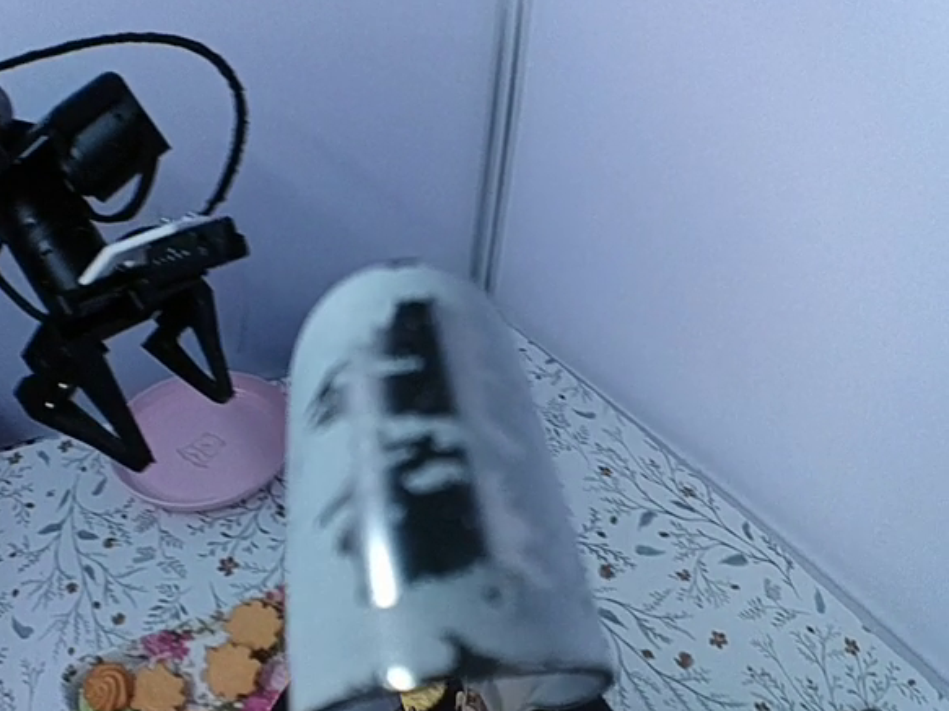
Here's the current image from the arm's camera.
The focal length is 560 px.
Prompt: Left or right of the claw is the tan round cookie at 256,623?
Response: left

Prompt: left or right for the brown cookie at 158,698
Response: left

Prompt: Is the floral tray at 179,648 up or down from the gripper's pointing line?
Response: down

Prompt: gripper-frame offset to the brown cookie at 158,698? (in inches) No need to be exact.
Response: 7 inches left / 10 inches down / 4 inches forward

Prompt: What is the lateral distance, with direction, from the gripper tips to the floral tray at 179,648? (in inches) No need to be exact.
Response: 7 inches left

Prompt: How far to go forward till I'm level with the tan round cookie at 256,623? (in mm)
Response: 176 millimetres

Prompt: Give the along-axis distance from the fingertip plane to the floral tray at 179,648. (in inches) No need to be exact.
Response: 6 inches

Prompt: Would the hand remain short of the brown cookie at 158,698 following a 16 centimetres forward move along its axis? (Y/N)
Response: N

